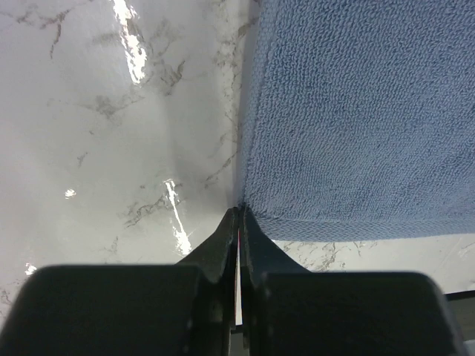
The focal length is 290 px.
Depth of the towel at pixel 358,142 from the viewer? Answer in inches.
5.2 in.
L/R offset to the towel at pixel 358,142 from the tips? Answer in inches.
Right by 2.2 in.
